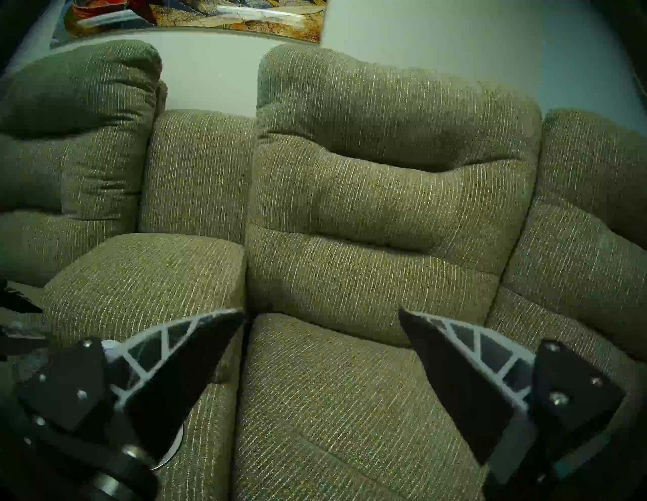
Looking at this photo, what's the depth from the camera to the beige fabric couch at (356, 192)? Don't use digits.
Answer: Fifty-four centimetres
